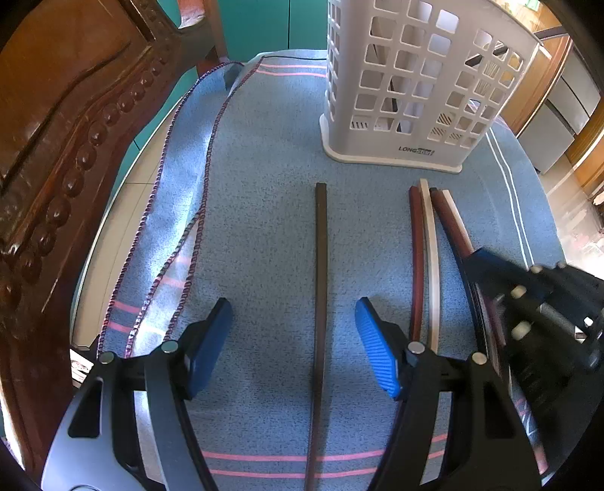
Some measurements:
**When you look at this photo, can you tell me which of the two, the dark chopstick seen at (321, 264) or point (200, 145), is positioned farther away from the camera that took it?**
That would be point (200, 145).

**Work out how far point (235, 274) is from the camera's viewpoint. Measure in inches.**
Its depth is about 5.1 in.

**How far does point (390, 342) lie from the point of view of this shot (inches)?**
Approximately 3.2 in.

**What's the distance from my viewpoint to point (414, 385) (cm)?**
That's 5.6 cm.

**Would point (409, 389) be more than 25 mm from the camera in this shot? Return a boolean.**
true

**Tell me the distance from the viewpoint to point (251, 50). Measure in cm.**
I'd estimate 87.4 cm.

